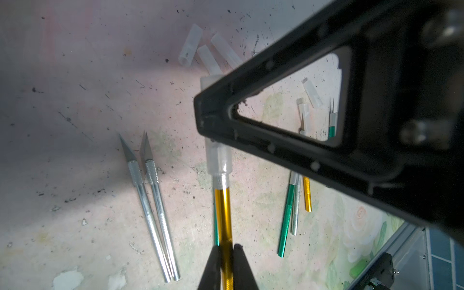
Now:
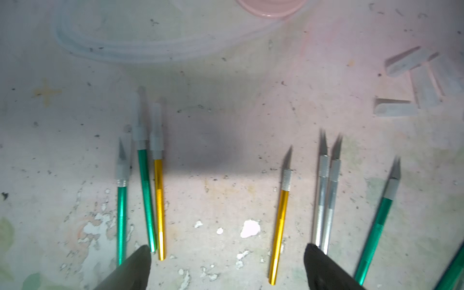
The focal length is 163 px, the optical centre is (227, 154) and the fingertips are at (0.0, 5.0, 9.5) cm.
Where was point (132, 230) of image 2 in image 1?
out of view
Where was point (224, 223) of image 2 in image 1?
out of view
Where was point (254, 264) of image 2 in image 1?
out of view
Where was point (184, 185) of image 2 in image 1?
out of view
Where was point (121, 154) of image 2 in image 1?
out of view
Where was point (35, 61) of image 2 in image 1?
out of view
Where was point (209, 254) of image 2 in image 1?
out of view
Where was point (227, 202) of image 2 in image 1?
[9, 272]
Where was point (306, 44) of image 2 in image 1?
[51, 34]
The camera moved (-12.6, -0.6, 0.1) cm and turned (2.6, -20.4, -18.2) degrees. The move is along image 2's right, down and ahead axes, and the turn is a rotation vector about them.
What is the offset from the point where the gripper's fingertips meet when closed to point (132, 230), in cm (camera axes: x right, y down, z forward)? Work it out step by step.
In image 1: out of view, so can't triangulate
Depth ~ 16.1 cm
Right of the camera ~ -9.3 cm
Down from the camera ~ 7.0 cm
From the fingertips = (right, down, depth) - fingertips = (-9.3, 7.0, 16.1) - (0.0, 5.0, 9.5) = (-9.3, 2.0, 6.6) cm
Would the fingertips close on that exact spot? no
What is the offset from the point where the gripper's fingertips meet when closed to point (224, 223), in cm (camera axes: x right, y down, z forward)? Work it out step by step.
In image 1: out of view, so can't triangulate
Depth ~ 16.6 cm
Right of the camera ~ -0.3 cm
Down from the camera ~ 6.6 cm
From the fingertips = (right, down, depth) - fingertips = (-0.3, 6.6, 16.6) - (0.0, 5.0, 9.5) = (-0.3, 1.6, 7.1) cm
Would the fingertips close on that exact spot? no
